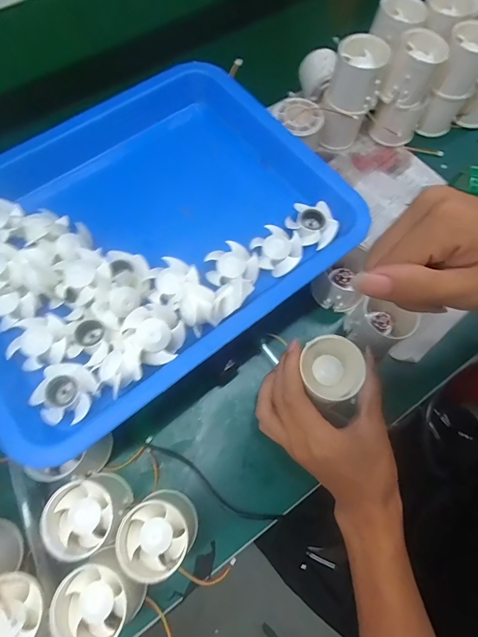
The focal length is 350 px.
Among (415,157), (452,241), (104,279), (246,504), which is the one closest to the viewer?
(452,241)

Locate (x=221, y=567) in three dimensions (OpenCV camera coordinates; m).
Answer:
(-0.014, 0.206, 0.293)

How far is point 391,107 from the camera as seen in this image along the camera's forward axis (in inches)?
15.67

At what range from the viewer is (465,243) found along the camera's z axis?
0.17m

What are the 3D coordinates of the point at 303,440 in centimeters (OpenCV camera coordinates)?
(4.8, 9.0, 26.2)

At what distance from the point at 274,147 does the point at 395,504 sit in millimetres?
327

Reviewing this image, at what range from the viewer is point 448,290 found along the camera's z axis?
0.18m

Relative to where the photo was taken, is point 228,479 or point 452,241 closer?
point 452,241

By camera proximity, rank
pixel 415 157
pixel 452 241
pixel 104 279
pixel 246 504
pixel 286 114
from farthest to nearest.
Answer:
pixel 415 157 > pixel 286 114 > pixel 246 504 > pixel 104 279 > pixel 452 241

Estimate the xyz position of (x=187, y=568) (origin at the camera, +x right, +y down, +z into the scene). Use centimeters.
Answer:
(-4.3, 20.7, 29.2)

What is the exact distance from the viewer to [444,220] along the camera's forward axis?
0.559ft

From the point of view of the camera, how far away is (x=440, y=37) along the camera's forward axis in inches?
14.47

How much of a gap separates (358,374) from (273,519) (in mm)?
145

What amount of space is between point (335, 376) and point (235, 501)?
0.14m

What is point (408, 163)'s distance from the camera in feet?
1.43

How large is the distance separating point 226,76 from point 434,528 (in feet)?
1.71

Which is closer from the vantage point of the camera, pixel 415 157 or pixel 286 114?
pixel 286 114

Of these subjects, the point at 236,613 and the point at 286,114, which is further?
the point at 236,613

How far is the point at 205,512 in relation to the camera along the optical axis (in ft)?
1.01

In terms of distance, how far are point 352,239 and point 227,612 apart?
995 mm

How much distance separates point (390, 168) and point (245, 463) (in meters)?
0.38

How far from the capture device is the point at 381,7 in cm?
37.9

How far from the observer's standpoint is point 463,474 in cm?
39.8
